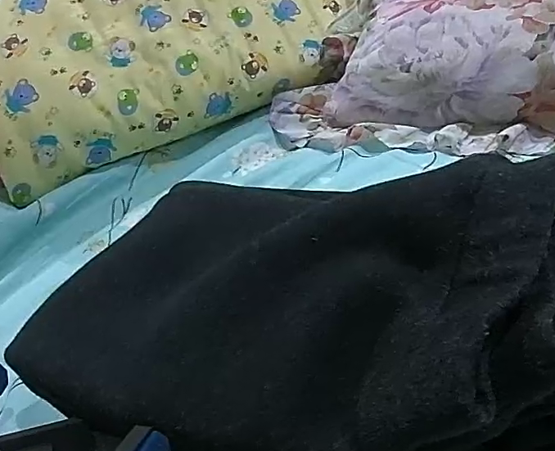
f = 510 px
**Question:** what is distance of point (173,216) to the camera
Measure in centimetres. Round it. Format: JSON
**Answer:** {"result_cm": 27}

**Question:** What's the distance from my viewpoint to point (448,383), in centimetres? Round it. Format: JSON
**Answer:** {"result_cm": 12}

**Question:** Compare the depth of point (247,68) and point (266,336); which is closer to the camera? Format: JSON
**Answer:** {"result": "point (266,336)"}

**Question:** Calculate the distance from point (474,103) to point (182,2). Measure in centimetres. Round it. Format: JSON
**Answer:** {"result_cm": 34}

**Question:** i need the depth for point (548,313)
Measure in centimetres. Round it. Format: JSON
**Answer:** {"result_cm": 12}

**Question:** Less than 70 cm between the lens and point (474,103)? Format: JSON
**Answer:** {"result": true}

